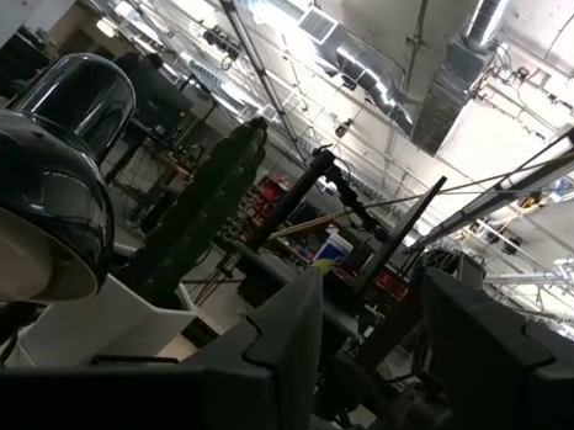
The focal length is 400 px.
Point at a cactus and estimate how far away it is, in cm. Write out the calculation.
Location: (164, 260)
Endpoints: (181, 192), (222, 223)
Size in pixels = sqrt((222 - 181)**2 + (223 - 192)**2) = 51 px
True size ~ 5.8 cm
Depth = focal length * true size / size in pixels = 400 * 5.8 / 51 = 45.5 cm
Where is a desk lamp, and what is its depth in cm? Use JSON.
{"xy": [27, 212], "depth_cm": 17.7}
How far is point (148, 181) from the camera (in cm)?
382.2
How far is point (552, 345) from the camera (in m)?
0.064
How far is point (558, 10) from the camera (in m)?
2.418
